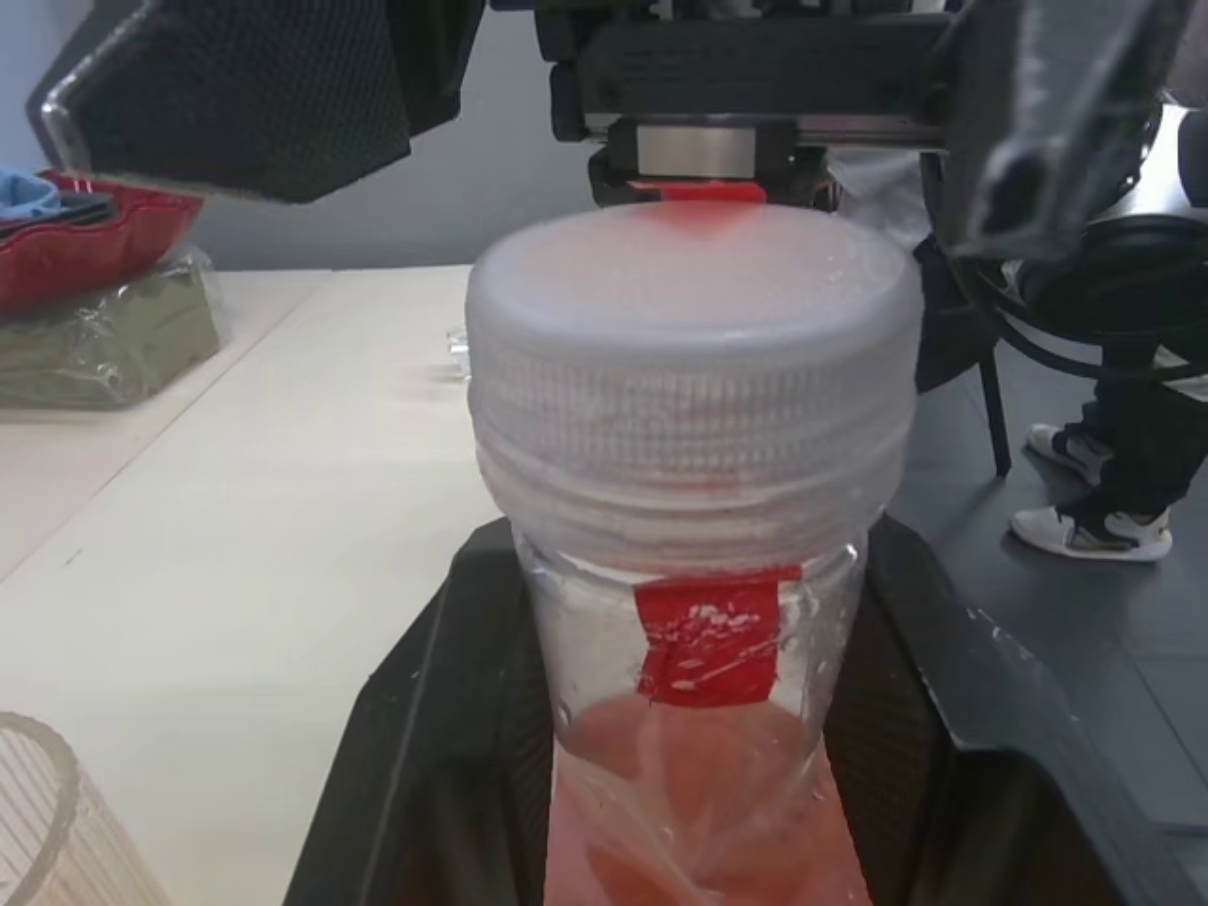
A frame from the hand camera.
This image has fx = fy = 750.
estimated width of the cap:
3.4 centimeters
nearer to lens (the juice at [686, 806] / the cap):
The cap
